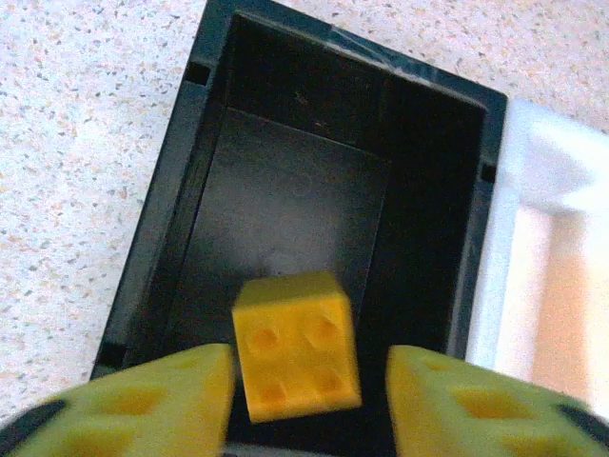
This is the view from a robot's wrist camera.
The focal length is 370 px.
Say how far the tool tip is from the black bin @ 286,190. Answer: 12.1 cm.
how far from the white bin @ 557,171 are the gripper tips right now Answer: 16.4 cm.
